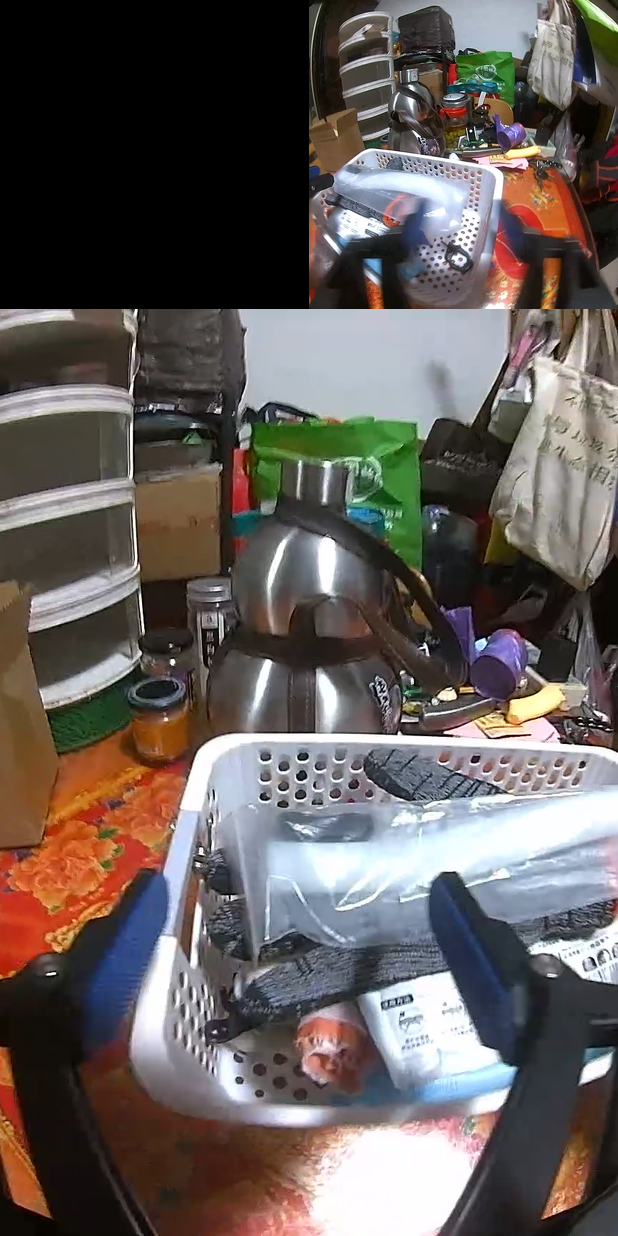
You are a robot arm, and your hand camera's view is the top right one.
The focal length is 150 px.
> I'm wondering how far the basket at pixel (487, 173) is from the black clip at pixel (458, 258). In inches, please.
5.9 inches.
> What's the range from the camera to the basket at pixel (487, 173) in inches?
8.9 inches.
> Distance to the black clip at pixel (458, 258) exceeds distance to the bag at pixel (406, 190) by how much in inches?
2.2 inches.
